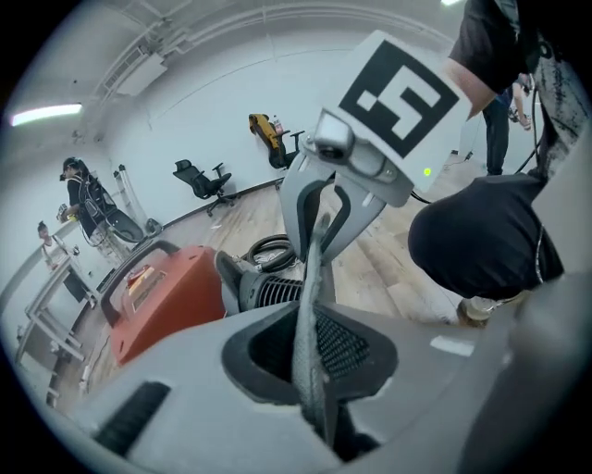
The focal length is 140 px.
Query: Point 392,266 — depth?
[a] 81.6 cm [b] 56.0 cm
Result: [b]
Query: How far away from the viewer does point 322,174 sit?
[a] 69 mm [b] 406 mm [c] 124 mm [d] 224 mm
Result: [c]
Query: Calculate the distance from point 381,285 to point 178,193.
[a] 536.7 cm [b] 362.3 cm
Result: [b]
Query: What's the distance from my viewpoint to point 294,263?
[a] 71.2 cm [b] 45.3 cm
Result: [a]
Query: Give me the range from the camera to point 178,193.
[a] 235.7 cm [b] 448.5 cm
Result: [a]
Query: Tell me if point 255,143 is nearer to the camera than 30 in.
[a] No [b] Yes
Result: [a]
